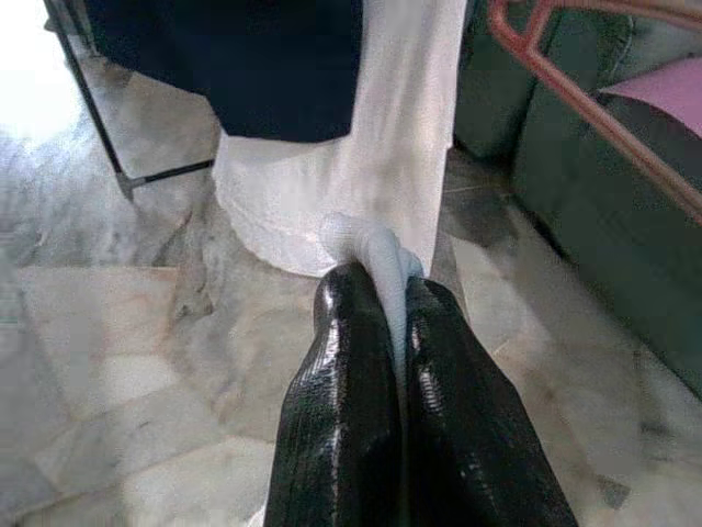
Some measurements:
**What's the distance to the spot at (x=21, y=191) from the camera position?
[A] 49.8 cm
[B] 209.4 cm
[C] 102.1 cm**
C

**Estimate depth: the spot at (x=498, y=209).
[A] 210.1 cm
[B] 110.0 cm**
B

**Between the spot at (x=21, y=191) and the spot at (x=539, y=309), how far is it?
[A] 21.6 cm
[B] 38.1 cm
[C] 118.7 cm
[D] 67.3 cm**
C

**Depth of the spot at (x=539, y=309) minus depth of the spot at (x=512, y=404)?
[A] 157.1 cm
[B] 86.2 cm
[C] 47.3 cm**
B

